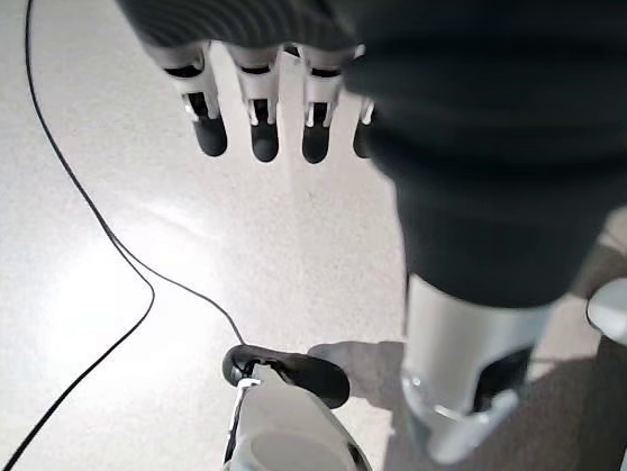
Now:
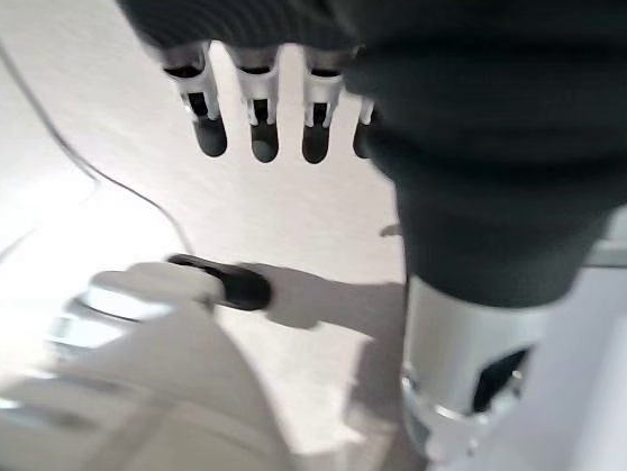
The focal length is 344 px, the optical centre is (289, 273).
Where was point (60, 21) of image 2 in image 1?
[109, 127]
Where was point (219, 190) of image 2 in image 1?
[277, 274]
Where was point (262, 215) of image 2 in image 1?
[325, 295]
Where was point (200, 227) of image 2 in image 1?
[260, 317]
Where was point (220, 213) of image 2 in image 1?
[280, 298]
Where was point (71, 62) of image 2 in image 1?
[122, 165]
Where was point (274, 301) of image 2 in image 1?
[350, 395]
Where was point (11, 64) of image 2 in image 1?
[66, 175]
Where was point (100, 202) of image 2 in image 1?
[157, 303]
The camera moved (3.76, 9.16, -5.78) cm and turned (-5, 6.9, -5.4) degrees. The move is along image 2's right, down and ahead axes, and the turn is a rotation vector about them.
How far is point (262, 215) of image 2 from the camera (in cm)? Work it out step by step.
Match in image 1: (325, 295)
Lens distortion: small
Without the rotation = (325, 295) rotated by (5, -6.9, 5.4) degrees = (283, 266)
Shift in y = 266 - 215 = 51 px
Pixels from centre = 266 - 273 = -7 px
Depth = (focal length * move down - pixels from centre * move ahead) / shift = (344 * 9.16 - (-7) * (-5.78)) / 51 = (3151.04 - 40.46) / 51 = 3110.58 / 51 = 61.0 cm
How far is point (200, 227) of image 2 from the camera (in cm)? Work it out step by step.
Match in image 1: (260, 317)
Lens distortion: small
Without the rotation = (260, 317) rotated by (5, -6.9, 5.4) degrees = (215, 282)
Shift in y = 282 - 227 = 55 px
Pixels from centre = 282 - 273 = 9 px
Depth = (focal length * move down - pixels from centre * move ahead) / shift = (344 * 9.16 - 9 * (-5.78)) / 55 = (3151.04 - (-52.02)) / 55 = 3203.06 / 55 = 58.2 cm
